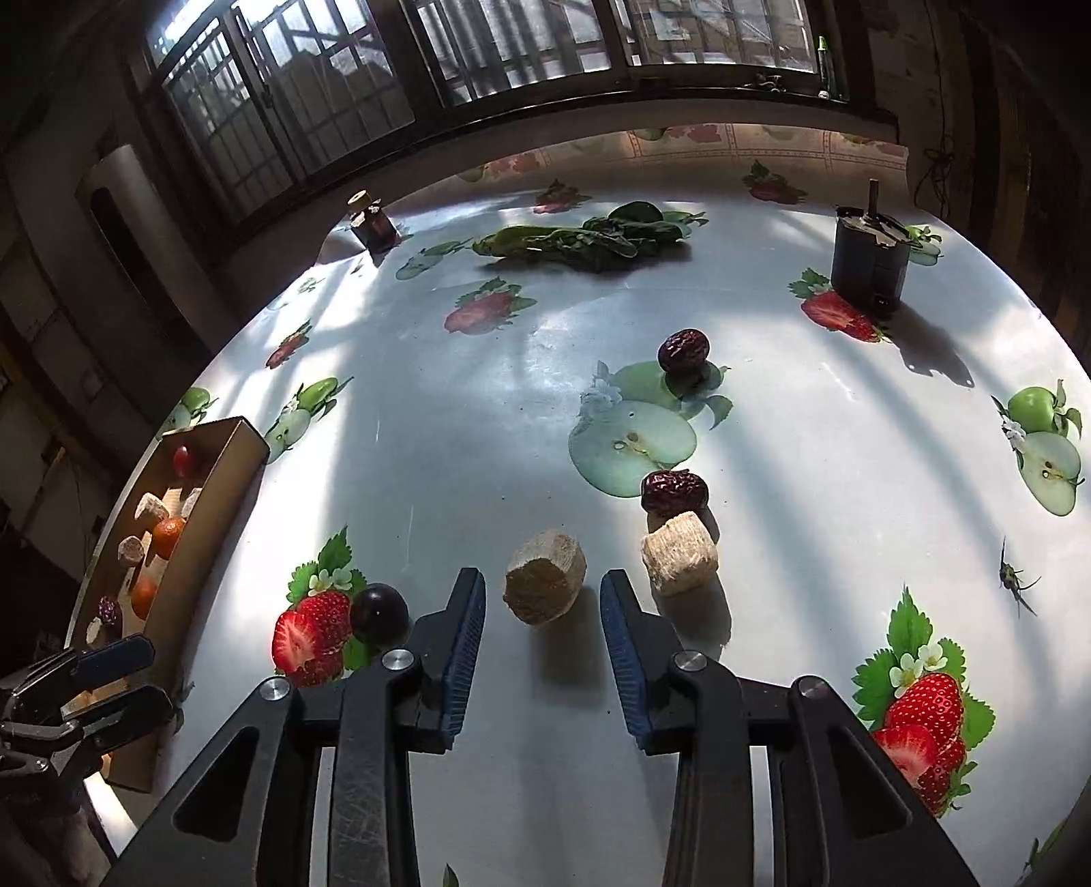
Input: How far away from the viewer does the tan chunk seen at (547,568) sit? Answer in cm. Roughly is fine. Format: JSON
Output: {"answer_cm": 12}
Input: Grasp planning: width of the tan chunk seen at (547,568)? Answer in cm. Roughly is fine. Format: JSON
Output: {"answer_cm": 2}
